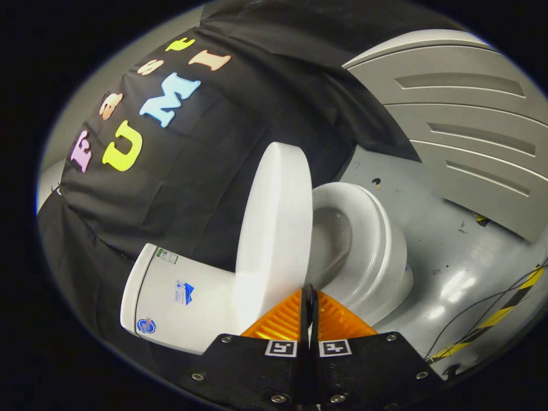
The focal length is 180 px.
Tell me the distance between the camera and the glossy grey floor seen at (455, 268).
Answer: 33.6 centimeters.
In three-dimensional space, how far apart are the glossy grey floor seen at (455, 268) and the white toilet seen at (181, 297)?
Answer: 84.2 centimeters.
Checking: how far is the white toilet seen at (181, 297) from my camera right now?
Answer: 38.3 centimeters.
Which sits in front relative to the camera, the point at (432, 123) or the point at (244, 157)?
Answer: The point at (432, 123).
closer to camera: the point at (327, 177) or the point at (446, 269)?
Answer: The point at (446, 269).
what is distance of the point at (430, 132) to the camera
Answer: 24.7 centimeters.
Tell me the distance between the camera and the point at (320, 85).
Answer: 83.8 centimeters.
